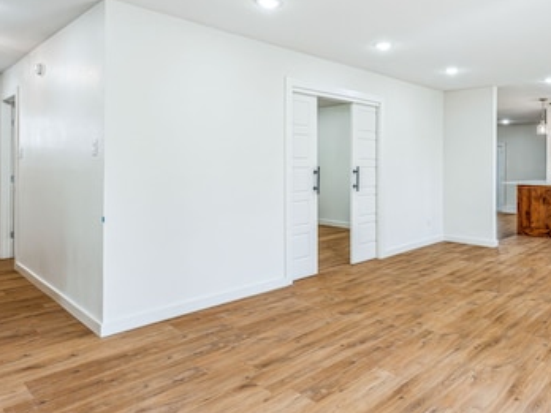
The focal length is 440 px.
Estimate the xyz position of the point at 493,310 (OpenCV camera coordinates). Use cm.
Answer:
(191, 91, 362)

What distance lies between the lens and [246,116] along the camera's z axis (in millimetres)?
4193

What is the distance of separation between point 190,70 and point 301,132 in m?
1.44

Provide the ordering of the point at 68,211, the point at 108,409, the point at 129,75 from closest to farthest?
1. the point at 108,409
2. the point at 129,75
3. the point at 68,211

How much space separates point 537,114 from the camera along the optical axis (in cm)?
906

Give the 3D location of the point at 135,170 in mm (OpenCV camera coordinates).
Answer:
(-1046, -298, 3577)

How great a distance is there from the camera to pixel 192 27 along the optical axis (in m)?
3.78

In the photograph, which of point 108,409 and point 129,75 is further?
point 129,75

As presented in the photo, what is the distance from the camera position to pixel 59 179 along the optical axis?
432cm

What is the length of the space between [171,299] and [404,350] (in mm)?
1939

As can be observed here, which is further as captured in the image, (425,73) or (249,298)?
(425,73)

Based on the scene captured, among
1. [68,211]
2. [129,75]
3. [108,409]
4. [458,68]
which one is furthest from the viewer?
[458,68]

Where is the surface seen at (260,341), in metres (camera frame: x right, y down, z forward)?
(-0.08, 0.96, 3.29)

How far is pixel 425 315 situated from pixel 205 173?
225 centimetres

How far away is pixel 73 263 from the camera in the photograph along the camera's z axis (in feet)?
13.3

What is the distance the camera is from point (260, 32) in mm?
3943

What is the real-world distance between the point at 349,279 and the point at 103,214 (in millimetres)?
2600

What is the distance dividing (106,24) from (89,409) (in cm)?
255

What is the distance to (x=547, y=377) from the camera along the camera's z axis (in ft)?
8.09

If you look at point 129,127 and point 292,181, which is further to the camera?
point 292,181

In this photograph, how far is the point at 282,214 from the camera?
4.58 meters

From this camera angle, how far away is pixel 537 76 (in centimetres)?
529

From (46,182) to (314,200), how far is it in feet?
8.75
